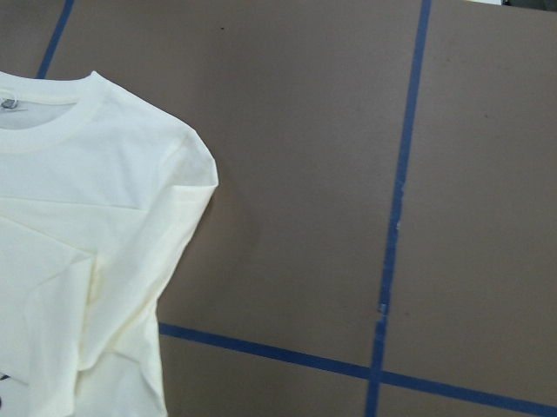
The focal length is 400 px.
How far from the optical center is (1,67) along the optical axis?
44.7cm

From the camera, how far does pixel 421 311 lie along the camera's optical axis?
36.0 centimetres

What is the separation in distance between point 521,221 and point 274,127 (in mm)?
254

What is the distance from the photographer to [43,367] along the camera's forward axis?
0.355 metres

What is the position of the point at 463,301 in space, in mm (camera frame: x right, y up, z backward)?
(165, -85, -360)

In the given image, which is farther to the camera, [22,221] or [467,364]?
[22,221]

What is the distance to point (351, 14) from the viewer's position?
0.443 meters

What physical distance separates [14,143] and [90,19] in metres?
0.165

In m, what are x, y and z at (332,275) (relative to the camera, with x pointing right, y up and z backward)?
(0.049, -0.064, -0.372)

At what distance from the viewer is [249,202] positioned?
1.292ft

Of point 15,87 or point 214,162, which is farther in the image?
point 15,87

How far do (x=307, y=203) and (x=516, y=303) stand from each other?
0.207m

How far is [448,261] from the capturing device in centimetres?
37.0

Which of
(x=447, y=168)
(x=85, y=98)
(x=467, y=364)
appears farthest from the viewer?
(x=85, y=98)

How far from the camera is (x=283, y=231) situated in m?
0.385

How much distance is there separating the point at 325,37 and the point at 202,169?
198 millimetres

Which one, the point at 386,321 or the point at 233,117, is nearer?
the point at 386,321

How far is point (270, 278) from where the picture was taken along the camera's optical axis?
0.374 meters

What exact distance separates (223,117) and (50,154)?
0.182m

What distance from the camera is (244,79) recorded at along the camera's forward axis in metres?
0.429

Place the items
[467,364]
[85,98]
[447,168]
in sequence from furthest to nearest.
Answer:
[85,98], [447,168], [467,364]

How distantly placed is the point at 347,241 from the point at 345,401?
139 millimetres

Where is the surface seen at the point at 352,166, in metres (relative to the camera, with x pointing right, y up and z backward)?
(0.073, 0.041, -0.398)
